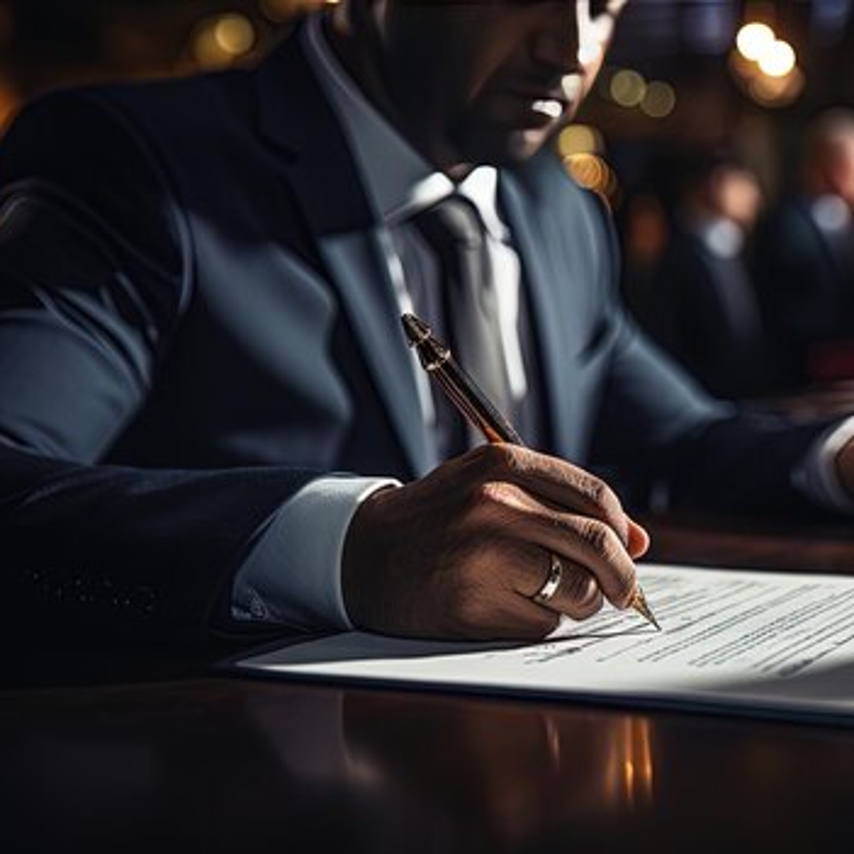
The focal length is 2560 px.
Work out how far the pen at (475, 407) is from the shirt cuff at (302, 558). Answer in inches. Leave out the unit.

3.8

Nearer to camera: the spot at (161, 127), or the shirt cuff at (302, 558)?

shirt cuff at (302, 558)

The suit jacket lapel at (344, 237) is how far from the camera? Answer in inches. Leave out the unit.

49.3

